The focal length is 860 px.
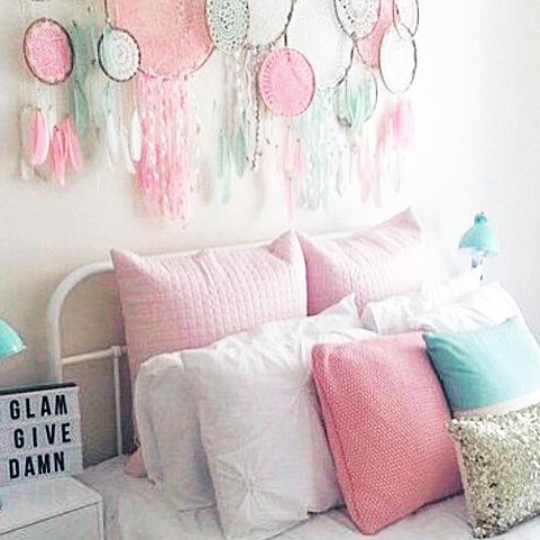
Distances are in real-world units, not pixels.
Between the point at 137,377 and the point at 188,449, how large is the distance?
0.64 feet

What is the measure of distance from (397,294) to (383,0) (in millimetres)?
896

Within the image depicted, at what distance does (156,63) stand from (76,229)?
0.45 m

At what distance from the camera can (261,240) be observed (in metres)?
2.40

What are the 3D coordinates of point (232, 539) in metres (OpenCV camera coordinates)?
(-0.07, 0.53, 1.68)

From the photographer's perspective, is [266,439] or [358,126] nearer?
[266,439]

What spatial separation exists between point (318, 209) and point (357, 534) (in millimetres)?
1065

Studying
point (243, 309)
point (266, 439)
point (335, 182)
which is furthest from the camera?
point (335, 182)

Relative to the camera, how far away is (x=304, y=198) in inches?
97.6

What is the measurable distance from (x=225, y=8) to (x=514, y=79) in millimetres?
1389

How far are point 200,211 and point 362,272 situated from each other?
0.47m

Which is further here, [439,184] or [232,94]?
[439,184]

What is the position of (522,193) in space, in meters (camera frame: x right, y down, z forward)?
(0.95, -0.29, 3.26)

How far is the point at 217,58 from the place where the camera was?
221 centimetres

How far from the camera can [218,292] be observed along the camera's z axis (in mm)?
2026

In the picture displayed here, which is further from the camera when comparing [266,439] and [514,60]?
[514,60]

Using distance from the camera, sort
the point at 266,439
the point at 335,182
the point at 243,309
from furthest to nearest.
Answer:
the point at 335,182 → the point at 243,309 → the point at 266,439

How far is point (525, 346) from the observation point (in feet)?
6.88

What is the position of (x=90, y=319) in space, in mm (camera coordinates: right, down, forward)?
(-434, 120, 2059)

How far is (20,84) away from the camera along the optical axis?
6.18 ft

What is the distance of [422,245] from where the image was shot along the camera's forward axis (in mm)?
2572

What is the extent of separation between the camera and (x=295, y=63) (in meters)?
2.35

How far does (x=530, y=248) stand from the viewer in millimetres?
3333
